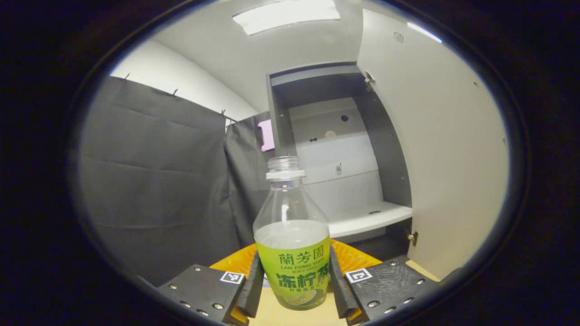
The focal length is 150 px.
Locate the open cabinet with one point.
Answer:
(335,149)

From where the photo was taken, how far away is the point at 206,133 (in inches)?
44.30

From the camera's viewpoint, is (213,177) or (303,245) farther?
(213,177)

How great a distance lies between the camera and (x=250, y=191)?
3.619 ft

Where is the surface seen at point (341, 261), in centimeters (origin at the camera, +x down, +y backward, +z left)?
(8.7, -8.5, -4.2)

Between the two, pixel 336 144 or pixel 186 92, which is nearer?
pixel 336 144

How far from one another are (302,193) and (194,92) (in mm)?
2274

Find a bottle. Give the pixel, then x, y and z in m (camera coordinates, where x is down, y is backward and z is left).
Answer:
[292,235], at (0.055, -0.088, -0.002)

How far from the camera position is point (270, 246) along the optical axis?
0.086 metres

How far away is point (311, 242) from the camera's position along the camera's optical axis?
86 millimetres

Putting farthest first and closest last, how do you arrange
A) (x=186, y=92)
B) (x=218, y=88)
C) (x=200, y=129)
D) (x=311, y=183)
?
(x=218, y=88)
(x=186, y=92)
(x=200, y=129)
(x=311, y=183)

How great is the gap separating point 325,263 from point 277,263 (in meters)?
0.040

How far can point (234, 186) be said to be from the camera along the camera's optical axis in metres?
1.144

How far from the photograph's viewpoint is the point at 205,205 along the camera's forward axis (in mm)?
880

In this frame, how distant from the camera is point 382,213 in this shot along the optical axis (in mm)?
400

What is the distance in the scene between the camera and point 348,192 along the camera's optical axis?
0.628 m

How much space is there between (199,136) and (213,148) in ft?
0.604

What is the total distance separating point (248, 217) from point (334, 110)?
3.394ft

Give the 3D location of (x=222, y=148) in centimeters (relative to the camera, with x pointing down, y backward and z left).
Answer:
(-17.6, -127.2, 64.3)
